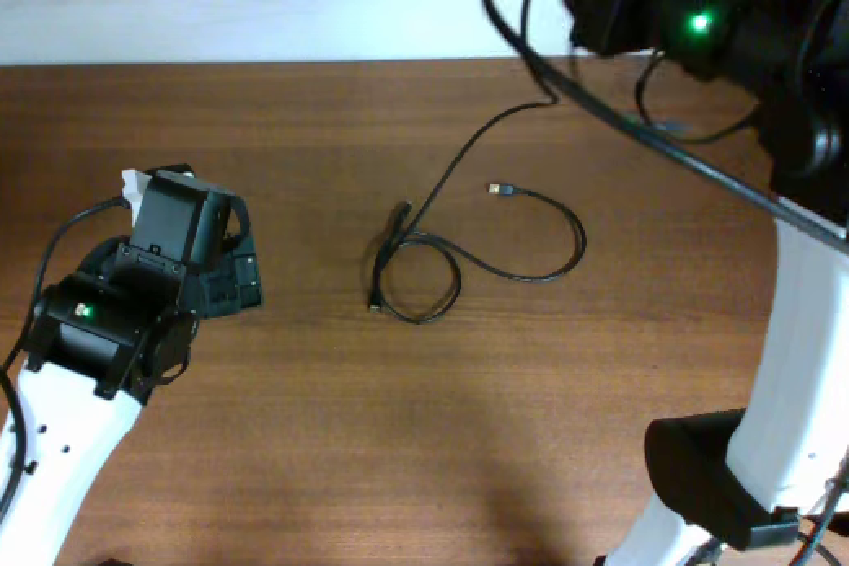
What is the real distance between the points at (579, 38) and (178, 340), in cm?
30.7
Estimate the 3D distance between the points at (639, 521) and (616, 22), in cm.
40.2
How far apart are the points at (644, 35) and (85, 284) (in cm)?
36.6
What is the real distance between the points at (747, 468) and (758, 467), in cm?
0.9
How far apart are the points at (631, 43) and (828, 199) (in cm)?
15.7
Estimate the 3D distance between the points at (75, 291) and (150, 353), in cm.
6.0
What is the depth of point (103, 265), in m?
0.63
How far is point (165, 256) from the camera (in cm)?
49.3
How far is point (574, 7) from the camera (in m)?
0.47
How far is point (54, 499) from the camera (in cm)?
41.6
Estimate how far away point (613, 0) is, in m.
0.41
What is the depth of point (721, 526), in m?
0.45
